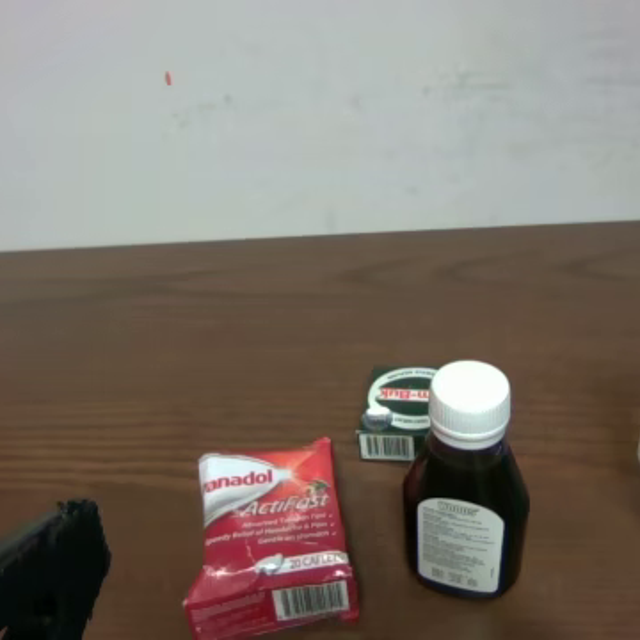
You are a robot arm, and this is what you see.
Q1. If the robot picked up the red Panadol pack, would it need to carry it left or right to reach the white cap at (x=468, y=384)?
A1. Right

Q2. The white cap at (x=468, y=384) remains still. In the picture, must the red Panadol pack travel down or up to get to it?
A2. Up

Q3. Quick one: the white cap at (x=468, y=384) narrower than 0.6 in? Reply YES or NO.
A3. NO

